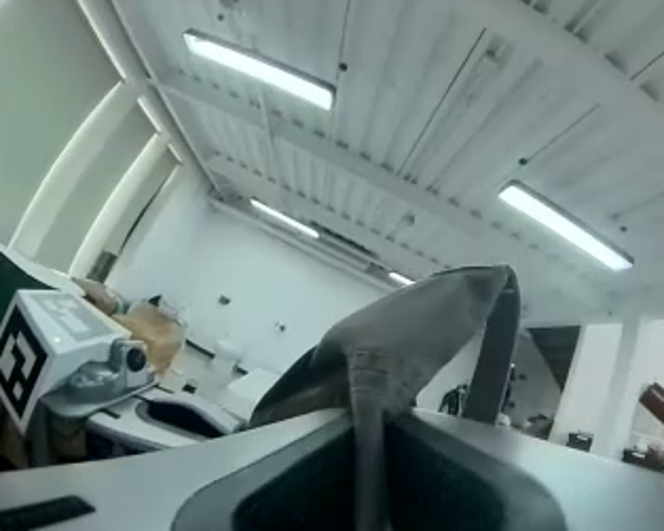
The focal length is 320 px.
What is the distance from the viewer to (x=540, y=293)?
11.570 ft

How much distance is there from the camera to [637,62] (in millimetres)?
890

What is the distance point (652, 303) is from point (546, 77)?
8.564 feet

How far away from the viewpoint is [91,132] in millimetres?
2788

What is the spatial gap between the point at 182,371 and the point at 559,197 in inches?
193.16

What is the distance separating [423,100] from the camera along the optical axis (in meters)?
1.890

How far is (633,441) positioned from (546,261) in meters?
2.158

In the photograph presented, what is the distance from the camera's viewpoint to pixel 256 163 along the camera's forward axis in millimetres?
4371

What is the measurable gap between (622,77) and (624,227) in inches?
54.39

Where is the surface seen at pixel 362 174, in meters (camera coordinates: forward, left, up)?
(2.917, -0.278, 0.854)

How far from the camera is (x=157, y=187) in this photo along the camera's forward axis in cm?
455.0

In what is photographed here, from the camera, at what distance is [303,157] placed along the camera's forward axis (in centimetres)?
351.9

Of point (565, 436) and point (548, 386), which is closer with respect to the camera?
point (565, 436)

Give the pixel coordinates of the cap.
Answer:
(407, 335)

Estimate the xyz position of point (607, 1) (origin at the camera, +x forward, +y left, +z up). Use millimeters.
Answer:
(762, -1085, 1081)

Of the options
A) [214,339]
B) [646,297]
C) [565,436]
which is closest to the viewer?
[646,297]

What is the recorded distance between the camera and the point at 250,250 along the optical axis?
5397 millimetres

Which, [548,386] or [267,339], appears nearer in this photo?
[548,386]
